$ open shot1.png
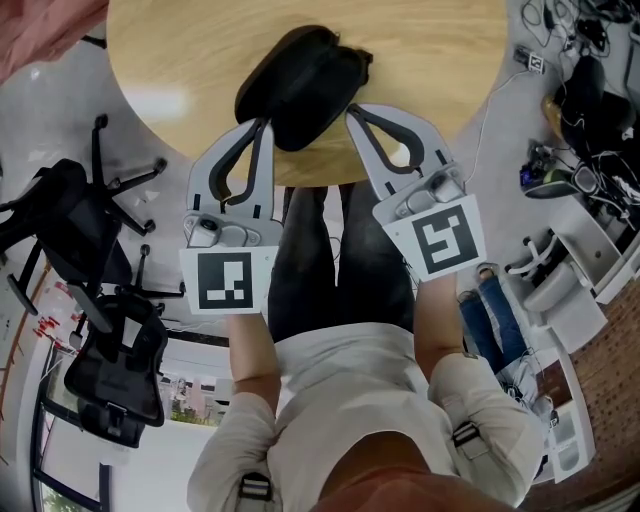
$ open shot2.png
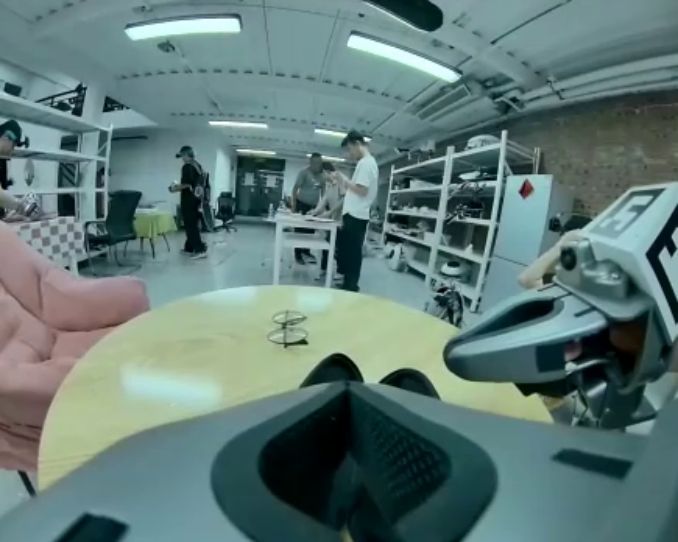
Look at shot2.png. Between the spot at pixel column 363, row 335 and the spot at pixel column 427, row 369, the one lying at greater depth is the spot at pixel column 363, row 335.
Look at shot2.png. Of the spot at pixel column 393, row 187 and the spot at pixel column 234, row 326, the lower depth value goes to the spot at pixel column 234, row 326.
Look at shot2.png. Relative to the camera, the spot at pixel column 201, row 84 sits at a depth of 3.04 m.
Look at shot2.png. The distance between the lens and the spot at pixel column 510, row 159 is 2.31 m.
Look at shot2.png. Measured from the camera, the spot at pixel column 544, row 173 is 2.08 m away.
